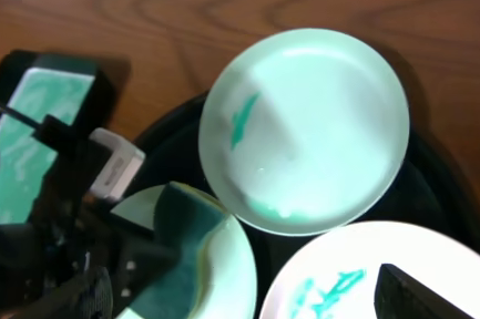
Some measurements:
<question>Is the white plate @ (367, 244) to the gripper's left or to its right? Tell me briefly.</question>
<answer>I'm going with right.</answer>
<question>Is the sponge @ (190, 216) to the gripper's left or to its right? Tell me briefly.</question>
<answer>I'm going with left.</answer>
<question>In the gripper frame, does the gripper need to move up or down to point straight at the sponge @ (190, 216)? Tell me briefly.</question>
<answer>Go down.</answer>
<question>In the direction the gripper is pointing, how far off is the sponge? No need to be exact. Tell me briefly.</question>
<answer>19 cm in the pointing direction.</answer>
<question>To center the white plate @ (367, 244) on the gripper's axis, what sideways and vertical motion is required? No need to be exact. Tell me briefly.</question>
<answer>You'd move 10 cm to the right and 10 cm down.</answer>
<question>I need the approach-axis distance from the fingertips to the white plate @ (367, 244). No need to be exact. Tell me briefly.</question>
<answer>15 cm more.</answer>
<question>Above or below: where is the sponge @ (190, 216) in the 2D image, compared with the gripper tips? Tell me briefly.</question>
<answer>The sponge @ (190, 216) appears above the gripper tips in the 2D image.</answer>
